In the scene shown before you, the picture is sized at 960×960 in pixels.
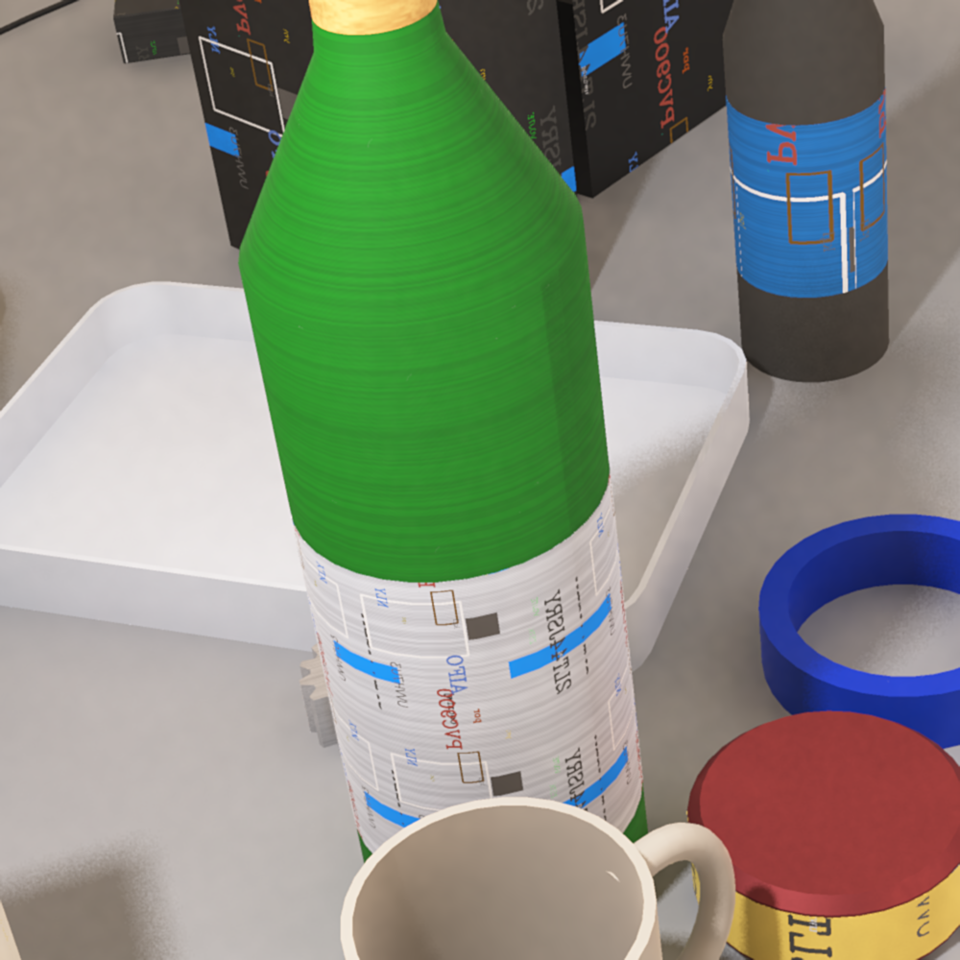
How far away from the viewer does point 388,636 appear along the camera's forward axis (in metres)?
0.605

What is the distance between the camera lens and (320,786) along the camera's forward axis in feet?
2.493

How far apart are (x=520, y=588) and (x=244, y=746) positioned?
215 millimetres

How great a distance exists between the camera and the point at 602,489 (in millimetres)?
609

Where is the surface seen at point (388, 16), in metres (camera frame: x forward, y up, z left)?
(0.529, 0.107, 0.021)

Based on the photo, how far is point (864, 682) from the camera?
73.4cm

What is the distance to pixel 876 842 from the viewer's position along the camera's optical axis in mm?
662

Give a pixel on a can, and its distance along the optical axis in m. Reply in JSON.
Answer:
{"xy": [835, 837], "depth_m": 0.665}

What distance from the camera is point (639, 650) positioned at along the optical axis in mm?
786

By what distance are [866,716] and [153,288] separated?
41.1 centimetres

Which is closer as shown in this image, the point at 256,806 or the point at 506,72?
the point at 256,806

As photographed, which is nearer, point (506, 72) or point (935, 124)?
point (506, 72)

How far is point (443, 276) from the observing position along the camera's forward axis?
0.543 meters

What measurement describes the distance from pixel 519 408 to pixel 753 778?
178mm

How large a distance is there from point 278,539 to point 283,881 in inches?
6.96

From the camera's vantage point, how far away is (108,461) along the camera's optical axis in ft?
3.031

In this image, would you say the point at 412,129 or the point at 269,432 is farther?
the point at 269,432

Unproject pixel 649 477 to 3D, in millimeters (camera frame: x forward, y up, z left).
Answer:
(872, 1, -64)
